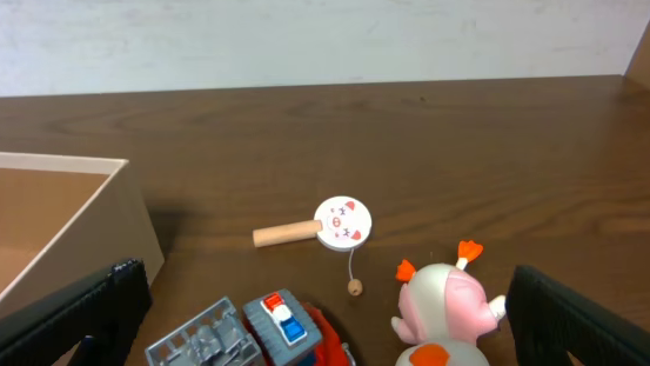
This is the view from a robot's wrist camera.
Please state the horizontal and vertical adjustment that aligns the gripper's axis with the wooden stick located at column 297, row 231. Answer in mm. Move the gripper 22 mm left and 125 mm down.
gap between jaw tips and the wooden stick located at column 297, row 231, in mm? I'd put it at 234 mm.
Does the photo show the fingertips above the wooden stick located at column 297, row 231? No.
